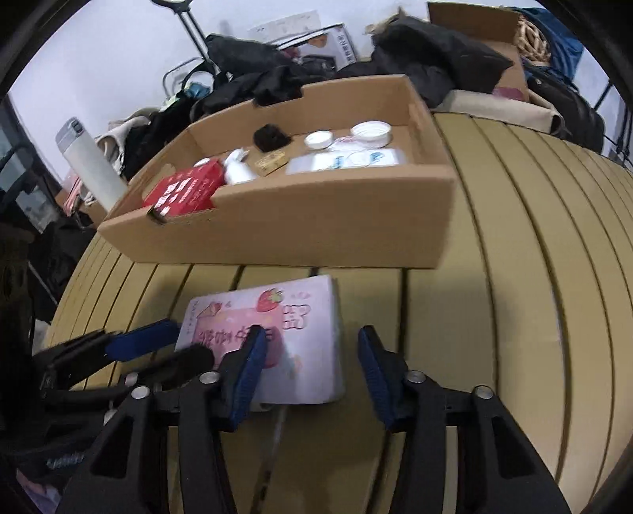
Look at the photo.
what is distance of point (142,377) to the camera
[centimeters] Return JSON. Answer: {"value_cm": 8.6}
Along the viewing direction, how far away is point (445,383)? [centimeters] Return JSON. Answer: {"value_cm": 10.2}
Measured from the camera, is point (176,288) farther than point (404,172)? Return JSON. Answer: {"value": true}
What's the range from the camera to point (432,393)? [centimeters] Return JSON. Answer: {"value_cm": 6.7}
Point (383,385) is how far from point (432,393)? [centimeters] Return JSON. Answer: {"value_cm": 1.8}
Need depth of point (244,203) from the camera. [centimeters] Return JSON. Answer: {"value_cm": 12.1}
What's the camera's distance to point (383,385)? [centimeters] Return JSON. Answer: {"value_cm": 7.8}
